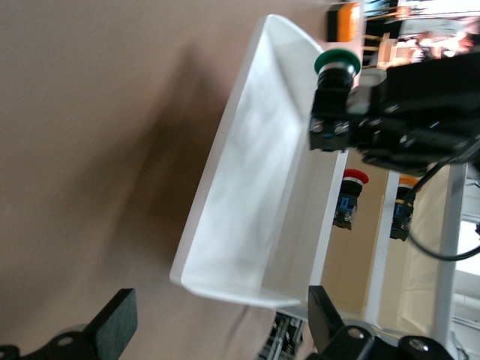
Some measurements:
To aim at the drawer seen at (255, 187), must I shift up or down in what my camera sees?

up

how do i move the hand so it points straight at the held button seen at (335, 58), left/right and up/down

right by 0.089 meters, up by 0.160 meters

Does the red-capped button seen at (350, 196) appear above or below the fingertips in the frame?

above

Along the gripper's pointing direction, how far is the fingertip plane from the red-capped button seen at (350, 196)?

0.219 meters

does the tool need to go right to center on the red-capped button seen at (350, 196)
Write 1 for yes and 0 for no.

1

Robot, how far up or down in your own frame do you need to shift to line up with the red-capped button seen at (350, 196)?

up by 0.025 meters

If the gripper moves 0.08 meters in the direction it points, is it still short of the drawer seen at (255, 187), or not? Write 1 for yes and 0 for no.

1

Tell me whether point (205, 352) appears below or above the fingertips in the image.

below

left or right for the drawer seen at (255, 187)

right

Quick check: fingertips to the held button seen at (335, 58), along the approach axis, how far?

0.094 meters

